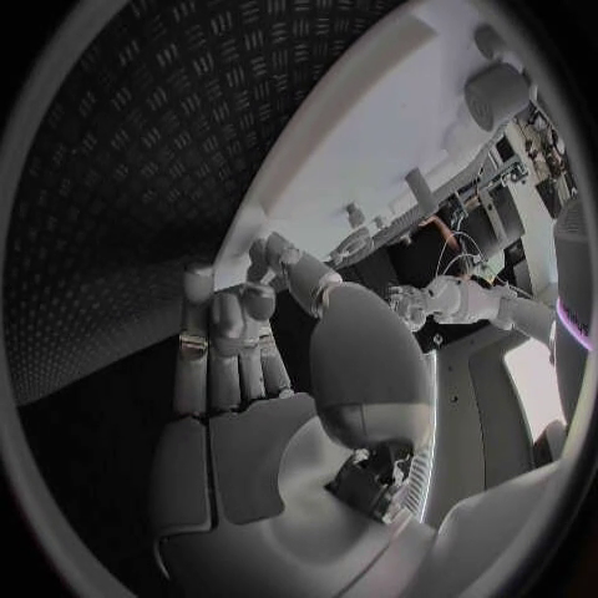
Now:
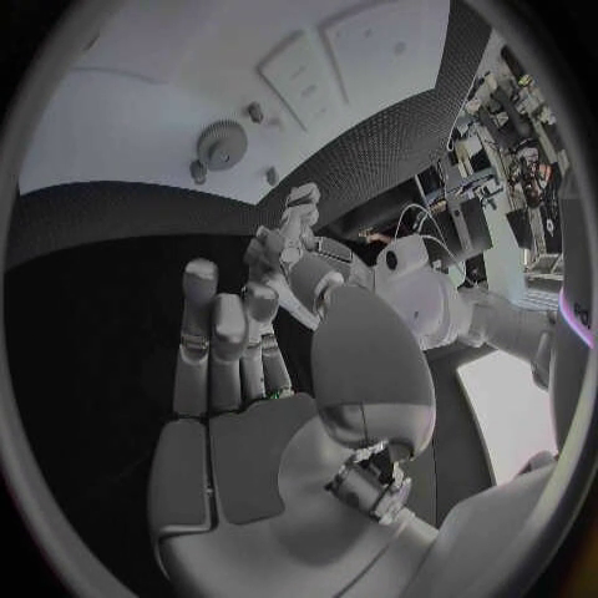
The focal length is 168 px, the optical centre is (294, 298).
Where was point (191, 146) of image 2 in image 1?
[337, 243]
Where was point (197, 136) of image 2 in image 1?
[344, 238]
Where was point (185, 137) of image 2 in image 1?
[338, 240]
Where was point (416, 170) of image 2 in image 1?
[454, 191]
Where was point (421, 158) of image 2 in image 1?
[458, 185]
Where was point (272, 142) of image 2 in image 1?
[375, 226]
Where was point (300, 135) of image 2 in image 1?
[391, 217]
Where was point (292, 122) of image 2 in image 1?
[390, 214]
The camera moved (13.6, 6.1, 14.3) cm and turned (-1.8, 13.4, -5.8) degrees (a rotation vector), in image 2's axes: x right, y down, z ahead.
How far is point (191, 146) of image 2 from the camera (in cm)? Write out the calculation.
Match in image 1: (337, 243)
Lens distortion: too large to triangulate
Depth: about 14.1 cm
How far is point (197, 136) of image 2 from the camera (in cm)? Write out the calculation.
Match in image 1: (344, 238)
Lens distortion: too large to triangulate
Depth: about 13.4 cm
